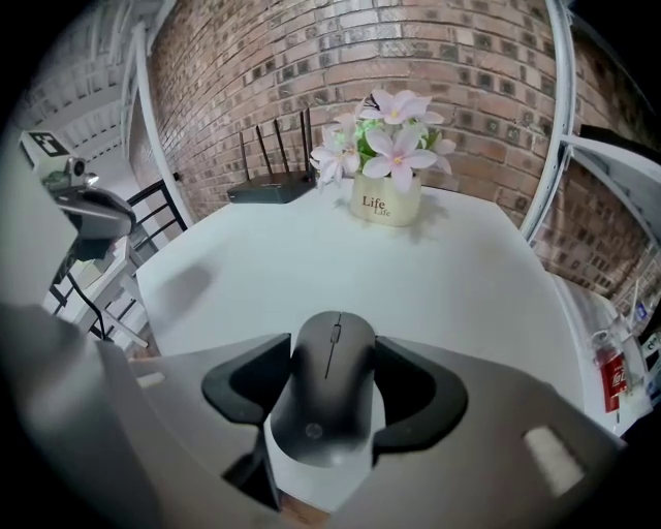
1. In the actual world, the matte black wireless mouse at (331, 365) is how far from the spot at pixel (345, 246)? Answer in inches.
Around 6in, point to point.
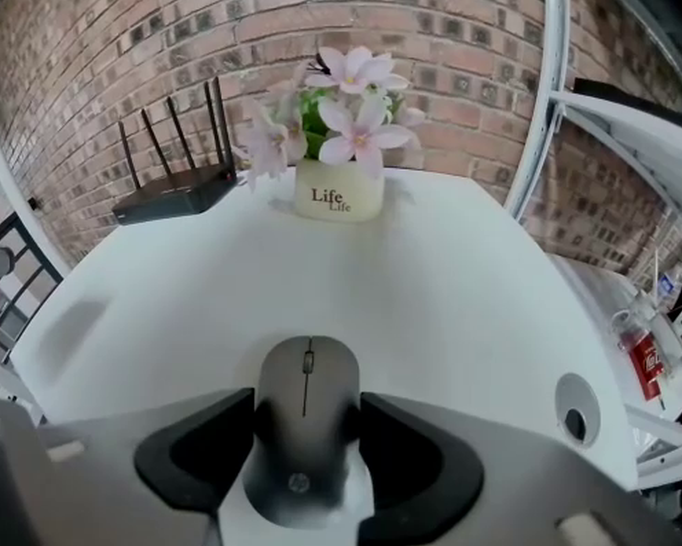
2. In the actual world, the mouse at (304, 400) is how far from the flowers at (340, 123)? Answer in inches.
Around 8in, point to point.
